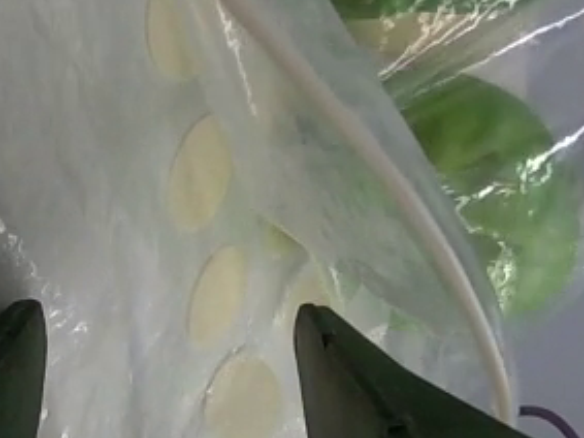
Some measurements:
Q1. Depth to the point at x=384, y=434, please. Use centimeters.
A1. 9.0

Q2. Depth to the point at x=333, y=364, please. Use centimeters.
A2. 11.8

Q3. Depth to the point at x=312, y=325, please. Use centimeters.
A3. 13.7

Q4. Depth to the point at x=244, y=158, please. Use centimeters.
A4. 18.9

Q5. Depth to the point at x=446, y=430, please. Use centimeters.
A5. 8.9

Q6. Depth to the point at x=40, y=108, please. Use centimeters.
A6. 13.3

